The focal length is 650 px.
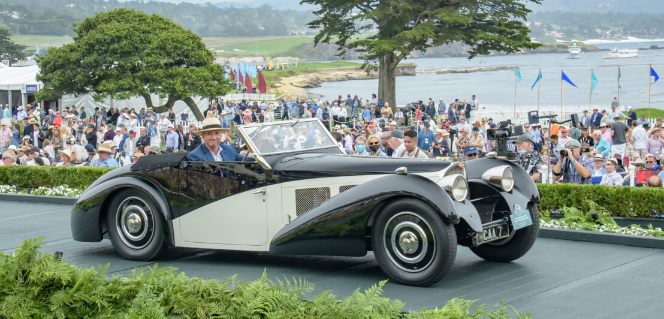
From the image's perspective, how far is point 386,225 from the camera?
6.11 metres

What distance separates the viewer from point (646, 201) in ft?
28.9

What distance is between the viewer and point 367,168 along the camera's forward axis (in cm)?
661

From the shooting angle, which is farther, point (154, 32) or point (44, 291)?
point (154, 32)

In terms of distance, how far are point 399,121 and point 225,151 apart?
22.7 meters

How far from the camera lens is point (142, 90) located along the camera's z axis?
3850 cm

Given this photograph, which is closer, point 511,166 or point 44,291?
point 44,291

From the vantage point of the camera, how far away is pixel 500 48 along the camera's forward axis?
41062 mm

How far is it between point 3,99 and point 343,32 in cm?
2255

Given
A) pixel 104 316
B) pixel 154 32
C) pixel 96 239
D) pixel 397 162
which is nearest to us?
pixel 104 316

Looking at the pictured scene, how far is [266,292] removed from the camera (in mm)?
4980

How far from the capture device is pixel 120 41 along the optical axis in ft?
131

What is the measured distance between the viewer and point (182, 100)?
1607 inches

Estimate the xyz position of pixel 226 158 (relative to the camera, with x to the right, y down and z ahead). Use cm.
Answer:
(-126, -2, 772)

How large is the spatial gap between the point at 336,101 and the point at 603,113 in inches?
630

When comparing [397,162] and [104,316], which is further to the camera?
[397,162]

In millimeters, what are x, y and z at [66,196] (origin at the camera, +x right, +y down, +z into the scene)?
(-5402, 749, 13117)

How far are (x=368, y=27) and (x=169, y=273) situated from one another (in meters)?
42.7

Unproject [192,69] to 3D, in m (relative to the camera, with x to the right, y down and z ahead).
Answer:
(-8.62, -5.58, 39.94)

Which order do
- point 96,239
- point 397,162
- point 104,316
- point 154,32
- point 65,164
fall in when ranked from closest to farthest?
point 104,316
point 397,162
point 96,239
point 65,164
point 154,32

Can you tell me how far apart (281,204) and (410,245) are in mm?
1533

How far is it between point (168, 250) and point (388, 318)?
4.50m

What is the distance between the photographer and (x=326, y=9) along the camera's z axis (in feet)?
146
